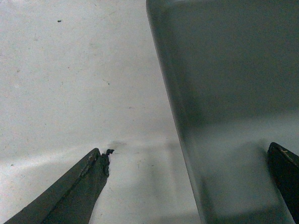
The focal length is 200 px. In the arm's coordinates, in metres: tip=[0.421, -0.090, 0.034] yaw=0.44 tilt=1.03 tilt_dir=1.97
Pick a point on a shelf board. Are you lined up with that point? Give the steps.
Shelf board: pixel (76, 83)
Spot straight below the gripper: (180, 158)
Gap right in the picture ~ -0.064 m
Gap up in the picture ~ 0.049 m
Picture right, in the arm's axes = (cos(yaw), sin(yaw)) = (cos(0.44), sin(0.44)) = (0.905, 0.426)
Picture up, in the arm's axes = (-sin(yaw), cos(yaw)) = (-0.426, 0.905)
Move = gap right * picture right + gap up * picture up = -0.064 * (0.905, 0.426) + 0.049 * (-0.426, 0.905) = (-0.079, 0.017) m
Target = tip + move = (0.421, -0.090) + (-0.079, 0.017) = (0.342, -0.073) m
Length of the move = sqrt((-0.079)**2 + 0.017**2) = 0.081 m
Lined up (within 0.02 m)? 0.081 >= 0.02, so no
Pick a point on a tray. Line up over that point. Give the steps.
Tray: pixel (242, 83)
Spot straight below the gripper: (180, 158)
Gap right in the picture ~ 0.041 m
Gap up in the picture ~ 0.046 m
Picture right, in the arm's axes = (cos(yaw), sin(yaw)) = (cos(0.44), sin(0.44)) = (0.905, 0.426)
Picture up, in the arm's axes = (-sin(yaw), cos(yaw)) = (-0.426, 0.905)
Move = gap right * picture right + gap up * picture up = 0.041 * (0.905, 0.426) + 0.046 * (-0.426, 0.905) = (0.018, 0.059) m
Target = tip + move = (0.421, -0.090) + (0.018, 0.059) = (0.439, -0.031) m
Length of the move = sqrt(0.018**2 + 0.059**2) = 0.062 m
Lined up before the move (within 0.02 m)? 0.062 >= 0.02, so no
